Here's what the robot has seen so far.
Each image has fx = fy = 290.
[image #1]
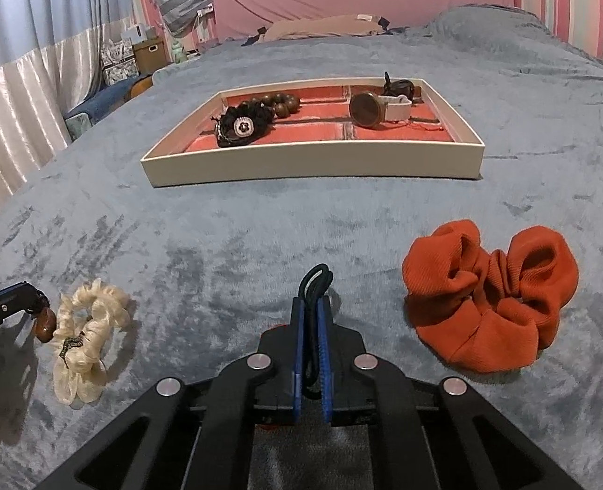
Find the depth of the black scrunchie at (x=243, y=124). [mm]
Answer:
308 millimeters
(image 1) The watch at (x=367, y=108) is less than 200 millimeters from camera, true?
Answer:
no
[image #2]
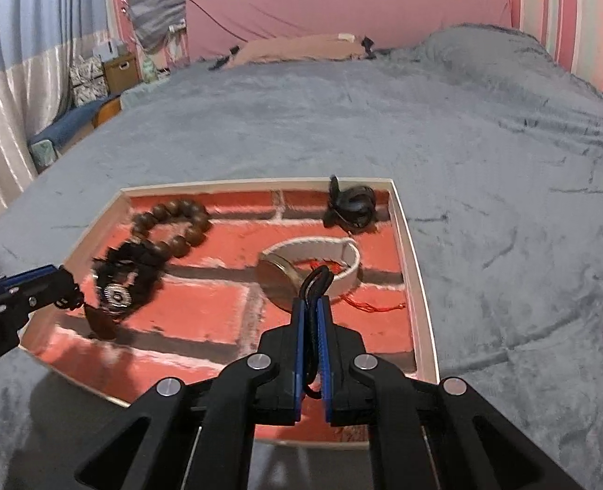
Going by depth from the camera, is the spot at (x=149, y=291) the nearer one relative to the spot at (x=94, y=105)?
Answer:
yes
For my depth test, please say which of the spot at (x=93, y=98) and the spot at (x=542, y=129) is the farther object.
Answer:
the spot at (x=93, y=98)
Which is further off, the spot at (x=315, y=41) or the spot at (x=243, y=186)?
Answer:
the spot at (x=315, y=41)
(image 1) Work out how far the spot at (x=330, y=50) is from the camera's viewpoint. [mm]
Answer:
764 millimeters
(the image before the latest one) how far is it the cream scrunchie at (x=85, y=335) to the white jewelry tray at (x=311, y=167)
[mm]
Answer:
207 millimeters
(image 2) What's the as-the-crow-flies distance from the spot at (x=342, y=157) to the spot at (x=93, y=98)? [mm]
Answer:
1923 millimeters
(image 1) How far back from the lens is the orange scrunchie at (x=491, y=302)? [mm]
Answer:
121 millimeters
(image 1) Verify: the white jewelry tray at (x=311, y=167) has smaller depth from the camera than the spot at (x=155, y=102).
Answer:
yes
